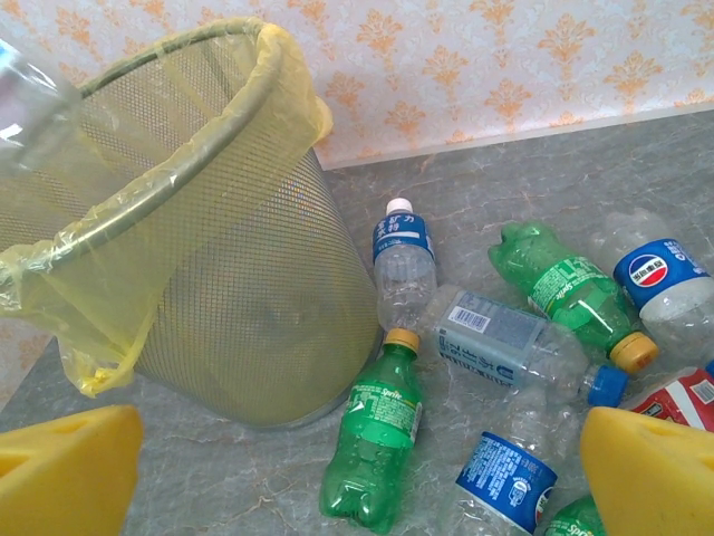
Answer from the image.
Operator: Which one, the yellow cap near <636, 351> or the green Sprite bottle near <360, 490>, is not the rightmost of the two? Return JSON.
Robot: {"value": "the green Sprite bottle"}
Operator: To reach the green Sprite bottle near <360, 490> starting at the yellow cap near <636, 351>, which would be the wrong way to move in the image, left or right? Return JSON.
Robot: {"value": "right"}
